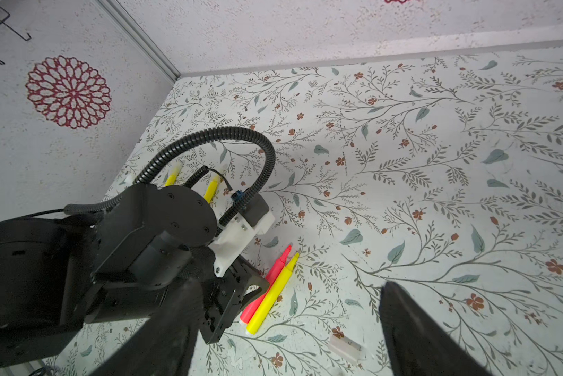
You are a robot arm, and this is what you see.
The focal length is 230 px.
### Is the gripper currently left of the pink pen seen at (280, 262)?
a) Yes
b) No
b

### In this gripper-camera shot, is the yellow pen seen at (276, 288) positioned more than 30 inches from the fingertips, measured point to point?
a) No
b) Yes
a

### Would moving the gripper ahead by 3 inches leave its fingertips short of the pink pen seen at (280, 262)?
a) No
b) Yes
b

